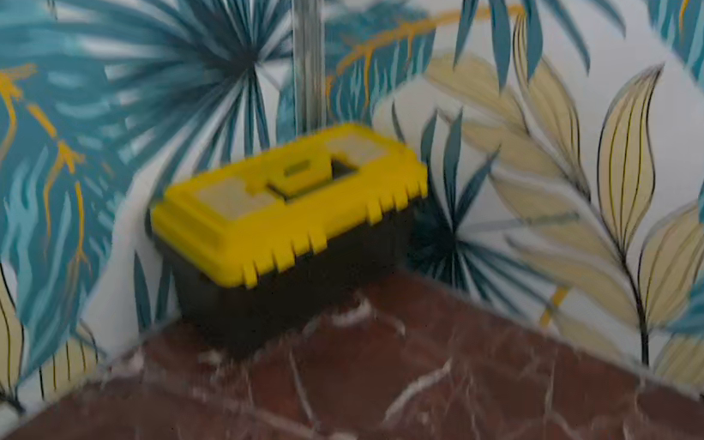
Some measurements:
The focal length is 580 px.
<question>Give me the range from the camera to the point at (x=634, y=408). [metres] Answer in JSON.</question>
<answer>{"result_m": 0.684}</answer>
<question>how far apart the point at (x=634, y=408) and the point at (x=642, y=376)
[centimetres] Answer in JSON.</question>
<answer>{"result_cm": 6.1}</answer>
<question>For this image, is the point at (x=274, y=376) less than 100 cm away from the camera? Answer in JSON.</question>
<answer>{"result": true}</answer>
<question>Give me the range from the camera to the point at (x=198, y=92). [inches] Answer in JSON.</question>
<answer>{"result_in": 30.5}</answer>
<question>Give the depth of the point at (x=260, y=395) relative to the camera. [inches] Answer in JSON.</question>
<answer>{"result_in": 26.6}</answer>
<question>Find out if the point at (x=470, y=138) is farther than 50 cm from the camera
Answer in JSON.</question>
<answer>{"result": true}</answer>
